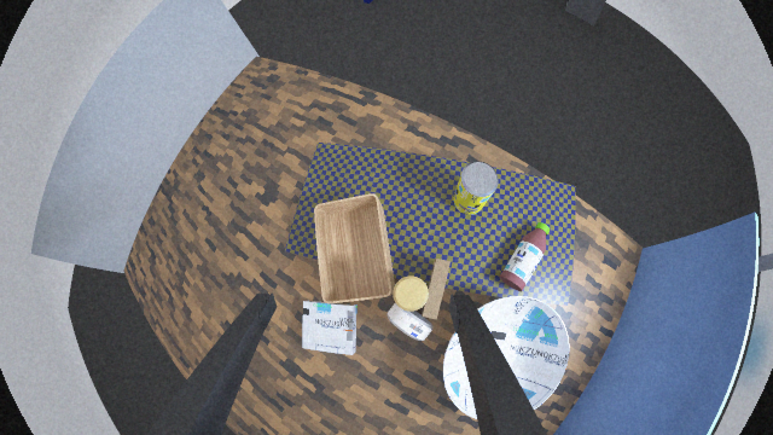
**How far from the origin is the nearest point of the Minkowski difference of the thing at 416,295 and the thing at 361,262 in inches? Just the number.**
0.3

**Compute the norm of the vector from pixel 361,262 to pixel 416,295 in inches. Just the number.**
7.2

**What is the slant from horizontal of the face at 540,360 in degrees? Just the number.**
51

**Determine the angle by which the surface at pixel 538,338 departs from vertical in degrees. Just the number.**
42

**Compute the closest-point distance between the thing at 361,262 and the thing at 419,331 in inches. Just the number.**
0.6

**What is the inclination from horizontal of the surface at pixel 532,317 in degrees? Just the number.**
53

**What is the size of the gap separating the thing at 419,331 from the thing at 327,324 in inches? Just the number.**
2.7

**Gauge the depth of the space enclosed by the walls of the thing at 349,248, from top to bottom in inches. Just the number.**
2.6

